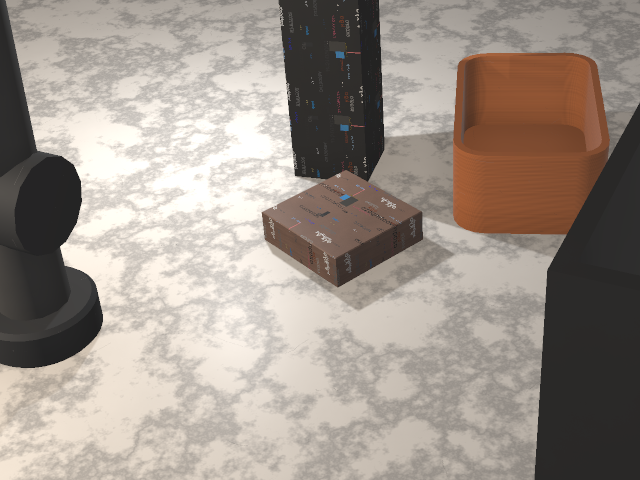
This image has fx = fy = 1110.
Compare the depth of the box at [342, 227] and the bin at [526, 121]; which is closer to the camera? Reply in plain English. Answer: I'd say the box.
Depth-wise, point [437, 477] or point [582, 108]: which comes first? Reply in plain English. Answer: Point [437, 477] is the nearer one.
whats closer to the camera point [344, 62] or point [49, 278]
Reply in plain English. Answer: Point [49, 278] is the nearer one.
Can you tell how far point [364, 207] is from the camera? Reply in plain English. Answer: Somewhere near 988 mm.
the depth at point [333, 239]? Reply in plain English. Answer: 950 mm or so.
